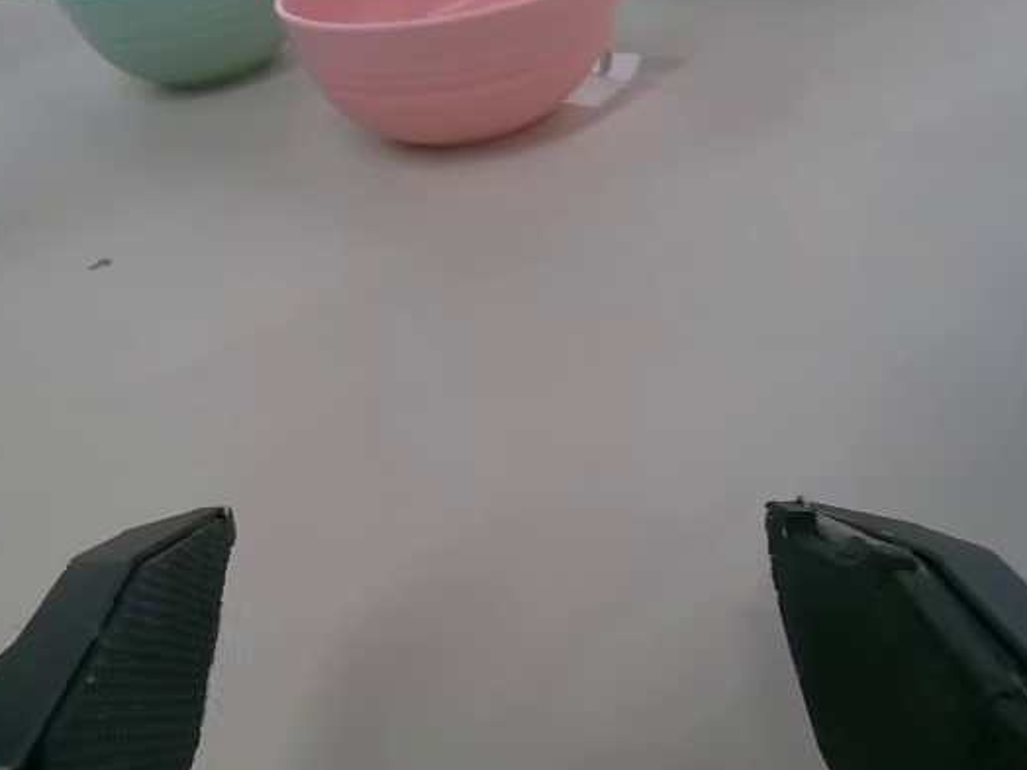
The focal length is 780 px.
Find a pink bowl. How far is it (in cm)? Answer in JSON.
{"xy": [428, 57], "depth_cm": 25.6}
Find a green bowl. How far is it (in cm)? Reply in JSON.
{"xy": [183, 28], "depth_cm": 37.0}
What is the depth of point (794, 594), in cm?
9.3
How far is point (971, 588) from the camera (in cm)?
6.8
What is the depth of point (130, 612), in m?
0.071
